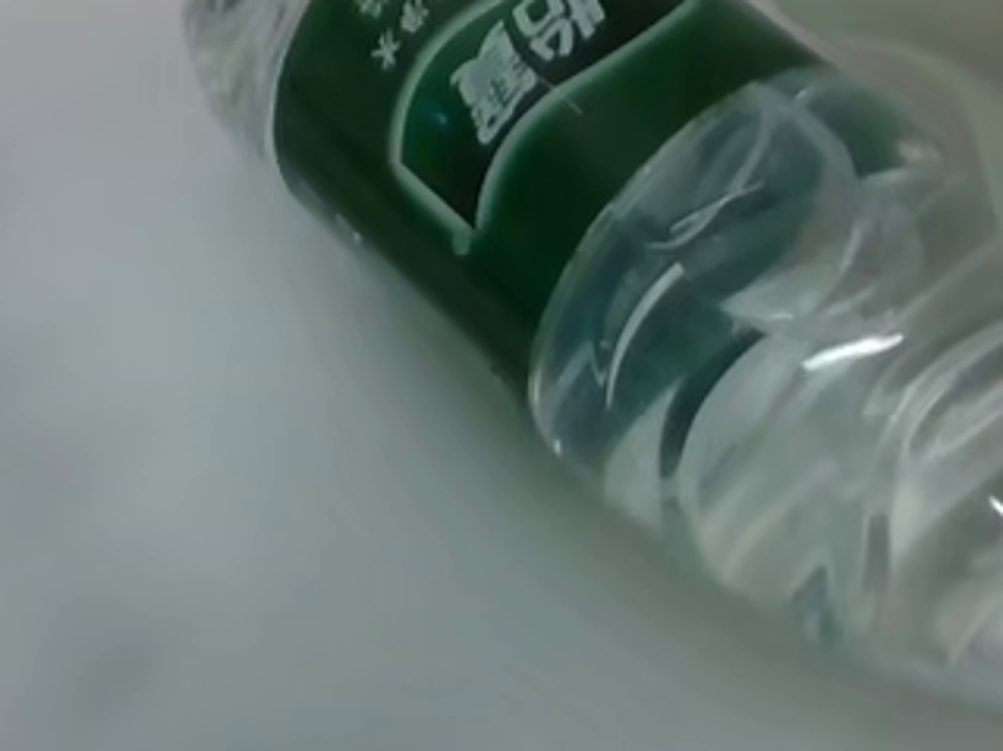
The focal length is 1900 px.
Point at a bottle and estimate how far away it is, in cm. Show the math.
Pixel: (737, 278)
Endpoints: (610, 503), (945, 145)
Span in the image = √((945 − 610)² + (503 − 145)²) = 490 px
Actual span ≈ 5.8 cm
Distance = focal length × actual span ÷ span in the image = 1900 × 5.8 ÷ 490 = 22.5 cm
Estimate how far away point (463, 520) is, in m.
0.269
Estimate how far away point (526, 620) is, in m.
0.261
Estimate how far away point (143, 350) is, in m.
0.291
